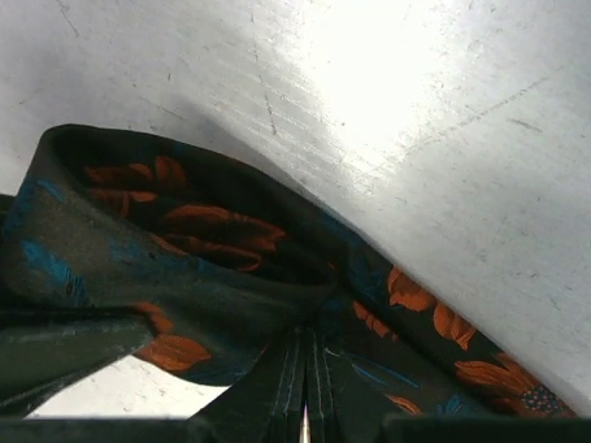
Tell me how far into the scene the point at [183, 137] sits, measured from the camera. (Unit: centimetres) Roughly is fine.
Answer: About 15 cm.
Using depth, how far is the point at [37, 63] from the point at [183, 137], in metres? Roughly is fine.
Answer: About 0.05 m.
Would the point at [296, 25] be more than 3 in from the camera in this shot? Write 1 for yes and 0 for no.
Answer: 1
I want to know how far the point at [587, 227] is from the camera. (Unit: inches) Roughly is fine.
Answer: About 5 in.
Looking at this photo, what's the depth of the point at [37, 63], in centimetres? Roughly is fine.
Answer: About 16 cm.
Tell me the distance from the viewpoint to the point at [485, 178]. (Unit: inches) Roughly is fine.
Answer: About 5 in.
